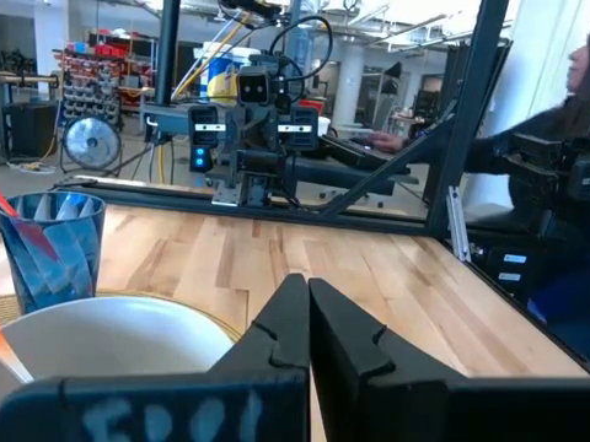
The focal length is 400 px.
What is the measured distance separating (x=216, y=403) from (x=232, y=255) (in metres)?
0.413

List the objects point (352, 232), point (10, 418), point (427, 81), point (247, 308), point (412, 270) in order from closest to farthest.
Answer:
point (10, 418)
point (247, 308)
point (412, 270)
point (352, 232)
point (427, 81)

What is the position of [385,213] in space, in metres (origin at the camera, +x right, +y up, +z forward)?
(0.141, 0.012, 0.637)

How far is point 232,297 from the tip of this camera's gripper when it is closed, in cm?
27.3

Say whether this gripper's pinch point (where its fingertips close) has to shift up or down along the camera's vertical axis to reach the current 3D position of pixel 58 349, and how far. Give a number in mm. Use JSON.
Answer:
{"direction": "down", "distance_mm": 61}

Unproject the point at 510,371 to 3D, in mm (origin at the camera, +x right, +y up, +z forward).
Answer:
(180, -126, 338)

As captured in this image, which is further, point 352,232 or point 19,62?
point 19,62

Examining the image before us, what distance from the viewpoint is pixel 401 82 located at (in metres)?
2.863

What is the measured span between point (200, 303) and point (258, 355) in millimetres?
304

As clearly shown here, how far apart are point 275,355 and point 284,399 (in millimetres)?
29

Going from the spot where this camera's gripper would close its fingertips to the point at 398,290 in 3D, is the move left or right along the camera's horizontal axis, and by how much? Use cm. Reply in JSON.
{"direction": "right", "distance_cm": 10.6}

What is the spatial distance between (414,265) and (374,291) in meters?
0.095

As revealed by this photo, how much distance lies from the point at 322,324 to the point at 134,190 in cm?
54.5

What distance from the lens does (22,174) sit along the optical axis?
2720 mm

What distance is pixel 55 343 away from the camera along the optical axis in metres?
0.242

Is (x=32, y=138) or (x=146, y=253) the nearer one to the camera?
(x=146, y=253)

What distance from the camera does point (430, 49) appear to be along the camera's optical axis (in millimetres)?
2775

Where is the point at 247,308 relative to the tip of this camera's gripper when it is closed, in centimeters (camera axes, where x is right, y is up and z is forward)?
(-4.8, -6.0, 24.9)

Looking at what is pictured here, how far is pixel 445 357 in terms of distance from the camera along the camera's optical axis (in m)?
0.338

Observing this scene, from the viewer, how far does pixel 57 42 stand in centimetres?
326.3

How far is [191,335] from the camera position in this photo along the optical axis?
24.4cm

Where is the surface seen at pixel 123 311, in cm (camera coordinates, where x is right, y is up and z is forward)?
(-11.4, -6.0, 25.8)

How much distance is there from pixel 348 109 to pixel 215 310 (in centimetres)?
276.8

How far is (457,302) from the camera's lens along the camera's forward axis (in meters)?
0.426

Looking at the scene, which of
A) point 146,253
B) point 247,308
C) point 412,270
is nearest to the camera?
point 247,308

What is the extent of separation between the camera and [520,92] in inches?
116.16

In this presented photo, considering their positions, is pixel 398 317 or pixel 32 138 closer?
pixel 398 317
